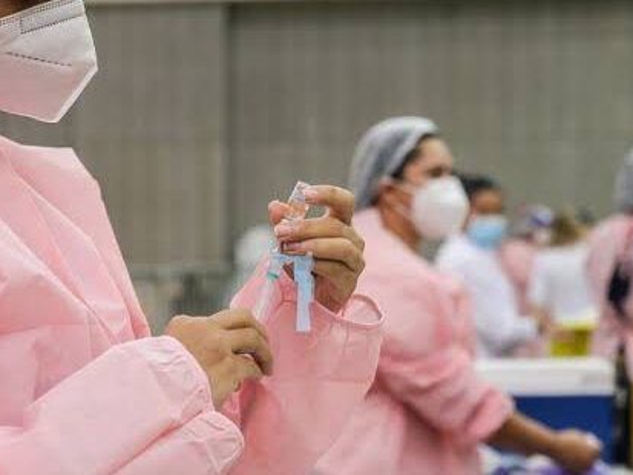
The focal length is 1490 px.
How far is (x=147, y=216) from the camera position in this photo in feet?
45.7

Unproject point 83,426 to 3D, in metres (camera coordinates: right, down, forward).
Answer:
(-0.19, 0.15, 1.21)

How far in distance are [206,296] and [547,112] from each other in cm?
410

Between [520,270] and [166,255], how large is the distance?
16.6 ft

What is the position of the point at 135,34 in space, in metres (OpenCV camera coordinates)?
(-1.64, -1.84, 13.44)

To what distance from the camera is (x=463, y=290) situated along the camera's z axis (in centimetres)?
338

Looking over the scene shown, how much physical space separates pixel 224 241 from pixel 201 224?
0.27m

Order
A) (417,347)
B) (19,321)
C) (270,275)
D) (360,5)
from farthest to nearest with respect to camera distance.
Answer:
(360,5)
(417,347)
(270,275)
(19,321)

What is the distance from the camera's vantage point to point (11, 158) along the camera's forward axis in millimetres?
1504

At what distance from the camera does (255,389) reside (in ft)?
5.20

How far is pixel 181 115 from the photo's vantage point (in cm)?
1390

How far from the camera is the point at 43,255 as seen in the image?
1377mm

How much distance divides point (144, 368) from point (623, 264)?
5.02 metres

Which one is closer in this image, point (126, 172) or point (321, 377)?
point (321, 377)

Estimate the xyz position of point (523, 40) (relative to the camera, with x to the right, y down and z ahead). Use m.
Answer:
(1.92, -1.83, 13.84)

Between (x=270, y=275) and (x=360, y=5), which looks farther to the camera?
(x=360, y=5)

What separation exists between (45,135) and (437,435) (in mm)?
1051

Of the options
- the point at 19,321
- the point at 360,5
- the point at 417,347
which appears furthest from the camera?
the point at 360,5

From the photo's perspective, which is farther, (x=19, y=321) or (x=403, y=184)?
(x=403, y=184)

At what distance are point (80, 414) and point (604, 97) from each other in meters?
13.0

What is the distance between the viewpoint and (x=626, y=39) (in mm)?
13787

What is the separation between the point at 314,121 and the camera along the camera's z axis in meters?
14.0

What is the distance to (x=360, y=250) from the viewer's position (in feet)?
5.02
